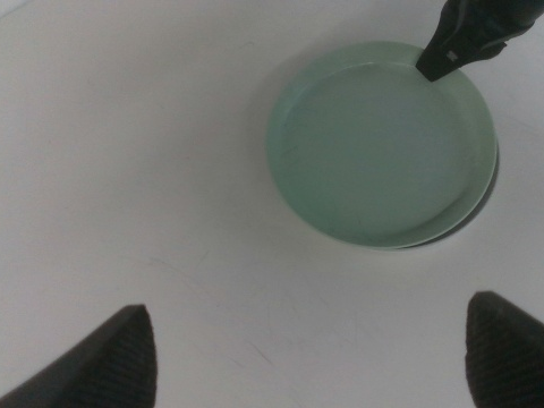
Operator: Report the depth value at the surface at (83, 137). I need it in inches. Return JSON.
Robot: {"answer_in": 19.6}
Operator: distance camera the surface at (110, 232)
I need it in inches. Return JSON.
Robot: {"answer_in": 17.7}
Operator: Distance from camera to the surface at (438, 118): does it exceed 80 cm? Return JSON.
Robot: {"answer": false}
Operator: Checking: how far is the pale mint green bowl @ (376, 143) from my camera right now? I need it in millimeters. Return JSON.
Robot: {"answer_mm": 454}
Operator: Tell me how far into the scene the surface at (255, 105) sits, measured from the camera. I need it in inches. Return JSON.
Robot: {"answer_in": 19.5}
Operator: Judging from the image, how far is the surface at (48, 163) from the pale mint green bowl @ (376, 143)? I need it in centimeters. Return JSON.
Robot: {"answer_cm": 30.1}
